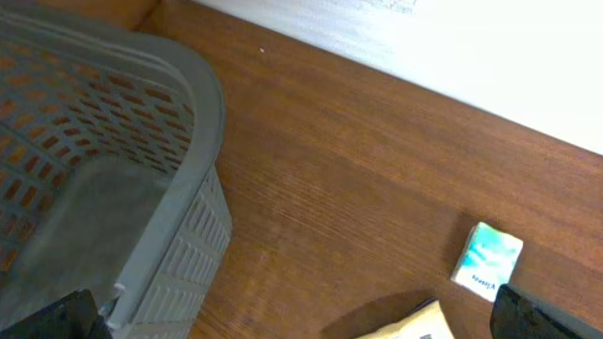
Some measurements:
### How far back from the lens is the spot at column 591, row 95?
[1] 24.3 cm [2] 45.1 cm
[2] 45.1 cm

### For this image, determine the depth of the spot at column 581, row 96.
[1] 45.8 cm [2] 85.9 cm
[1] 45.8 cm

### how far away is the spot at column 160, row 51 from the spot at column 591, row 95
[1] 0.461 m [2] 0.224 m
[1] 0.461 m

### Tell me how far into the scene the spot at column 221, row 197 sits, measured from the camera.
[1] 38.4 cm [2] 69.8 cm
[1] 38.4 cm

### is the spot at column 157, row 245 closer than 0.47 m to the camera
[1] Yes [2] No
[1] Yes

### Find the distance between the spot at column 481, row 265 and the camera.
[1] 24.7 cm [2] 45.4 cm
[2] 45.4 cm

